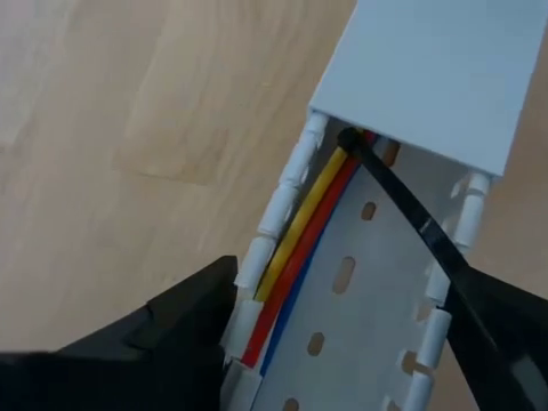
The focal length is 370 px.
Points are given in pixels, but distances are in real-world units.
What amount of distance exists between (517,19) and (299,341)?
0.112 m

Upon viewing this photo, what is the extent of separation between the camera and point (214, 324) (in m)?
0.086

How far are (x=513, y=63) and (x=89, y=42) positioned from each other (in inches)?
6.27

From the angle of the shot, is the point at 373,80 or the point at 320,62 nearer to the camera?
the point at 373,80

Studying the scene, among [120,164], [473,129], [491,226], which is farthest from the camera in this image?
[120,164]

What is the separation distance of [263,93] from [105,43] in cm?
7.1

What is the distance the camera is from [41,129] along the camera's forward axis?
15.2cm

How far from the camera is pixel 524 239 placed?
120mm

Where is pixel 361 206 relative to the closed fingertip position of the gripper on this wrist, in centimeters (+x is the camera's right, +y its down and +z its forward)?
(1.0, -2.0, 1.4)

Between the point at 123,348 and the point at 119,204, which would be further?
the point at 119,204

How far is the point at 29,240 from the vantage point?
5.45 inches

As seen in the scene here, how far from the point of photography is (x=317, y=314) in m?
0.118

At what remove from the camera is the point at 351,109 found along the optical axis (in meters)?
0.092

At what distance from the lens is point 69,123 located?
0.495 feet

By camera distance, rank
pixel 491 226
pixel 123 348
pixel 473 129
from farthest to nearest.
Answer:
pixel 491 226 → pixel 473 129 → pixel 123 348

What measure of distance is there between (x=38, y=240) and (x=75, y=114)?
1.98 inches

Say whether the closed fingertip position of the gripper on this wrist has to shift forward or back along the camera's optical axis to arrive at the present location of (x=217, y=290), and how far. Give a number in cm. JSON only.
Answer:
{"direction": "back", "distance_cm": 2.0}

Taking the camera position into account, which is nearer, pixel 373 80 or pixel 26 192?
pixel 373 80

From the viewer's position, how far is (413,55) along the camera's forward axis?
0.094m

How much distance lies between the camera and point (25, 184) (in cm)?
14.5

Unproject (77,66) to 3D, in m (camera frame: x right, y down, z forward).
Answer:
(-0.080, -0.057, 0.159)

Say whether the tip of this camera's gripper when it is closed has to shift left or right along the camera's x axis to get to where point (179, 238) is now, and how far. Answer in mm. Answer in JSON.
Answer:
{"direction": "left", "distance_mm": 52}

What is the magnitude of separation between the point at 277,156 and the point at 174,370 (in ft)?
0.287

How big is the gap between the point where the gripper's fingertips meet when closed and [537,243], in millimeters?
72

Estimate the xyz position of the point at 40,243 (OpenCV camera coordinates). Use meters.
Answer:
(-0.082, 0.014, 0.138)

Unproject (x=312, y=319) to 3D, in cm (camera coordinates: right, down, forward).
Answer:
(1.2, 3.6, 11.8)

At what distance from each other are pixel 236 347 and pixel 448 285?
0.055 meters
